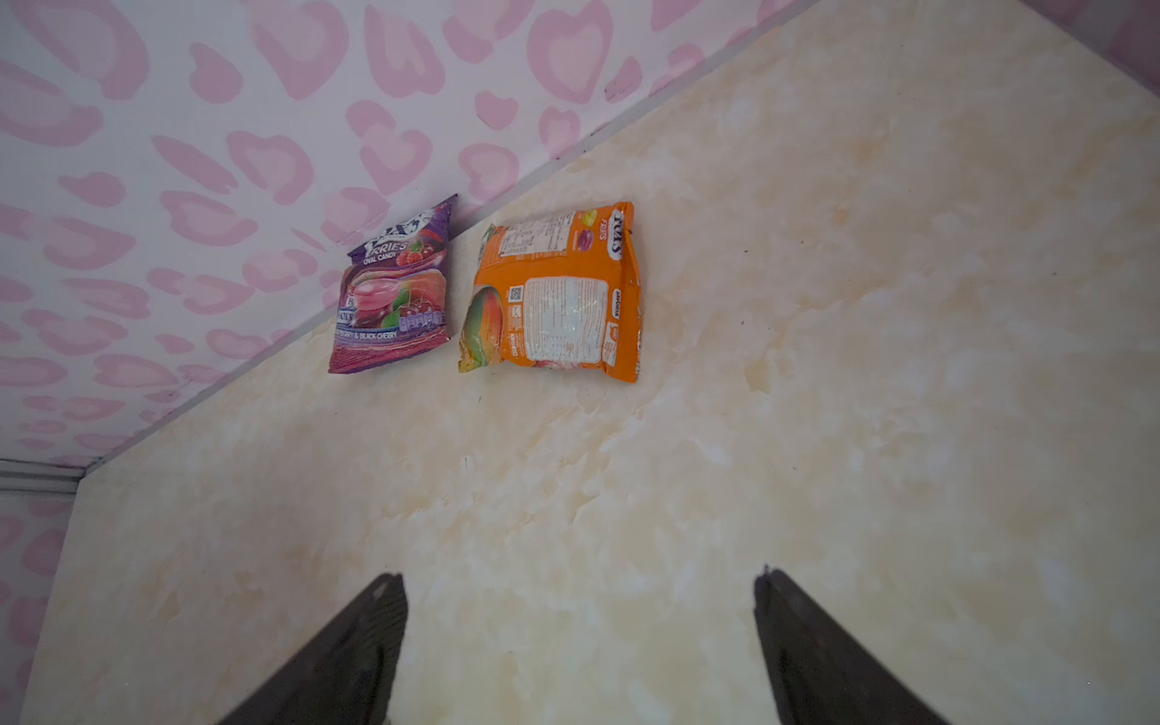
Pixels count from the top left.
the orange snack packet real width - 13 cm
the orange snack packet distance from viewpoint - 29 cm
